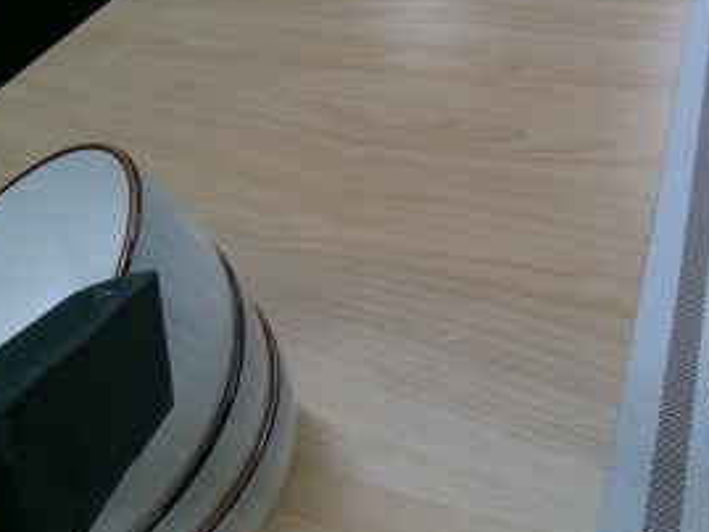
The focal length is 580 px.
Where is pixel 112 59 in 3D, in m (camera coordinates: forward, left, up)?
(0.477, 0.197, 0.169)

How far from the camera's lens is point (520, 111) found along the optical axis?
33.6cm

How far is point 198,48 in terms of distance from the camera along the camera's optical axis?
1.507 feet

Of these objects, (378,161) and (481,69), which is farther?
(481,69)

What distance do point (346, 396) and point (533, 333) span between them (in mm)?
85

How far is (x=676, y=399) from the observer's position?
21.4 cm

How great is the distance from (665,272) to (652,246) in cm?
1.6

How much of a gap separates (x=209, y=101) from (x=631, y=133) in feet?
0.912

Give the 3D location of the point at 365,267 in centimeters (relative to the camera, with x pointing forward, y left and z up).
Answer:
(28.7, -0.6, -0.1)

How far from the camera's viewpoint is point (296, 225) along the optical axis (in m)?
0.315

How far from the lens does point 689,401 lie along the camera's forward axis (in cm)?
21.3

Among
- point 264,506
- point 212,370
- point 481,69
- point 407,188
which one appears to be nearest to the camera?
point 212,370

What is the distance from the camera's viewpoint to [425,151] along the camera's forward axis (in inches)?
13.04

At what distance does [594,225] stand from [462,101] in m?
0.125

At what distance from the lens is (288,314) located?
0.918ft

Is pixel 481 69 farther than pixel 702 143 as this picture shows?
Yes

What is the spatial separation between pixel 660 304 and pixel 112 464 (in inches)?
9.10

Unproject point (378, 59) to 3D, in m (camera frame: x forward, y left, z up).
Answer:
(0.400, -0.017, 0.146)

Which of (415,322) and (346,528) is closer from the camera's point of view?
(346,528)

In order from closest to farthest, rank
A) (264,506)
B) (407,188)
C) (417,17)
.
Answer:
(264,506) < (407,188) < (417,17)

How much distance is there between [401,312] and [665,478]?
125 mm

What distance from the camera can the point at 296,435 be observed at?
240 millimetres

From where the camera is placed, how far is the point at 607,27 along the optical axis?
371 mm
